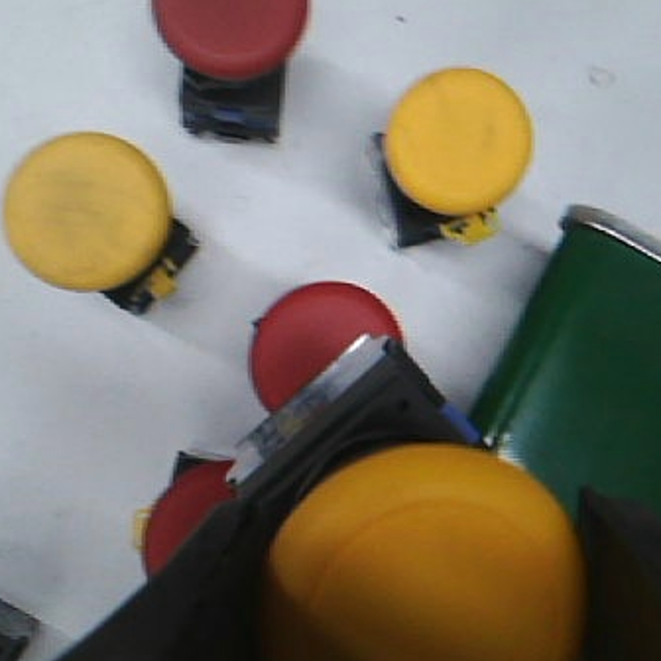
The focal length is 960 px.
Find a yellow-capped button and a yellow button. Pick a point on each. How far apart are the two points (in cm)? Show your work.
Yellow-capped button: pixel (425, 602), depth: about 10.9 cm
Yellow button: pixel (89, 199), depth: about 23.0 cm
Offset in the image plane: about 10.1 cm
Depth offset = 23.0 - 10.9 = 12.1 cm
Distance = sqrt(offset in the image plane^2 + depth offset^2) = sqrt(10.1^2 + 12.1^2) = 15.8 cm
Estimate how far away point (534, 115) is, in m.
0.324
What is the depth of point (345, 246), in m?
0.313
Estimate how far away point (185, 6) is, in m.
0.234
